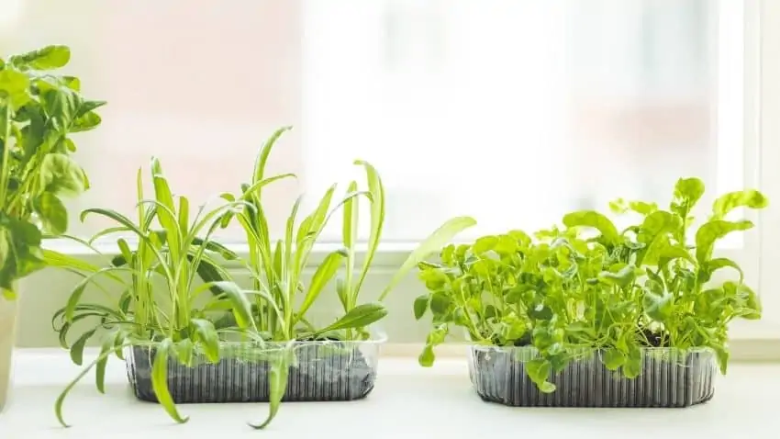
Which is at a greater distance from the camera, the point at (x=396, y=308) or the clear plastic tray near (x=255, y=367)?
The point at (x=396, y=308)

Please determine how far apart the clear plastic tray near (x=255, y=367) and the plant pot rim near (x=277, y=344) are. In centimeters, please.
2.2 cm

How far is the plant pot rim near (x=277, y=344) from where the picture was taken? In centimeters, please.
87.4 cm

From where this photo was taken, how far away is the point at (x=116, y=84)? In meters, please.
1.149 m

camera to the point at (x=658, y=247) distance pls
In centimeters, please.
86.8 cm

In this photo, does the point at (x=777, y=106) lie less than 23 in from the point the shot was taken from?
No

